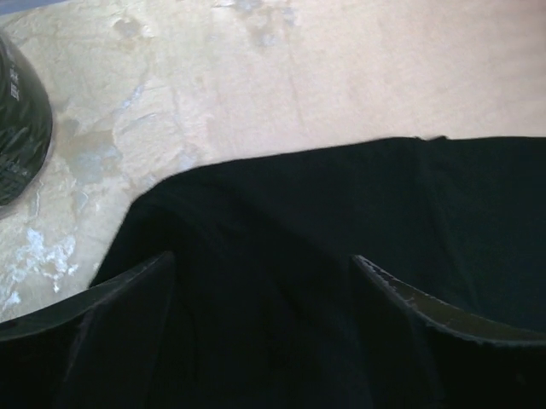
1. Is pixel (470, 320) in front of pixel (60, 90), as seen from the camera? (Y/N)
Y.
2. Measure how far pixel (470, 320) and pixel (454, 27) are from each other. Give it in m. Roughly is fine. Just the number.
0.22
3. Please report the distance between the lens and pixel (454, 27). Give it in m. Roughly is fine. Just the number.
0.22
